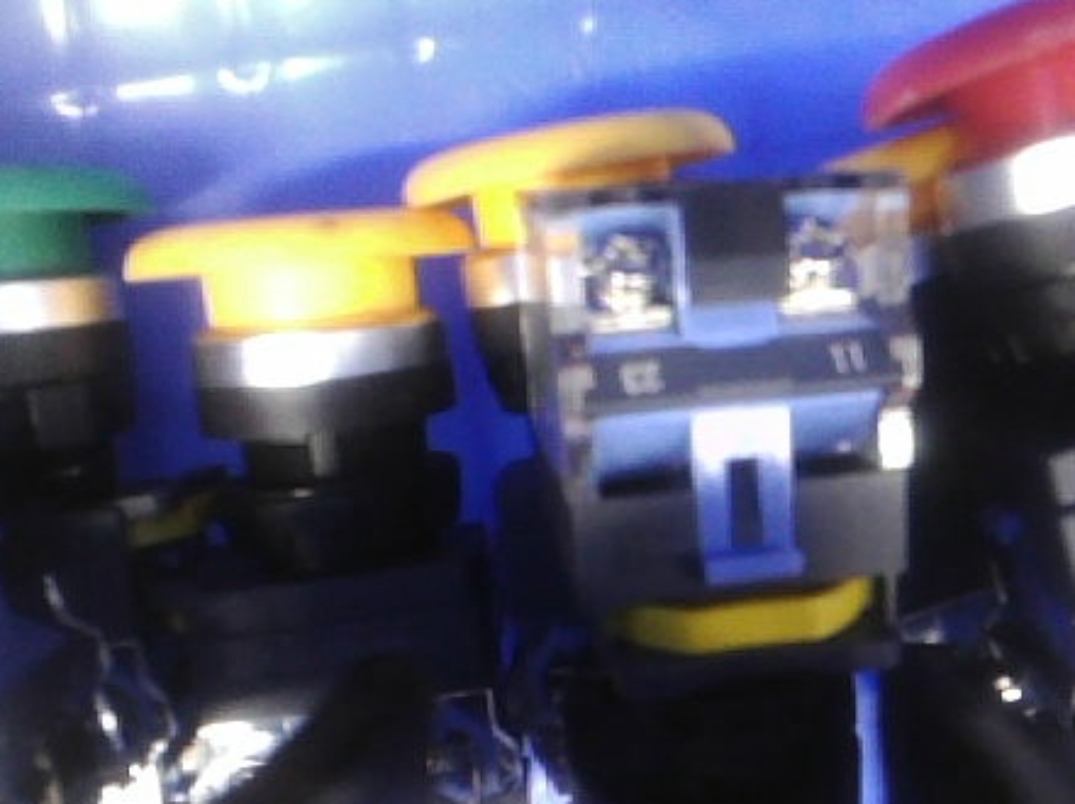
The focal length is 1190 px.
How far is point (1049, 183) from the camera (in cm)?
10.5
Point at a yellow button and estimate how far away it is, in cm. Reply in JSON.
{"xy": [627, 144], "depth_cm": 12.5}
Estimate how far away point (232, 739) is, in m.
0.134
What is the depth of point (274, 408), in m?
0.129
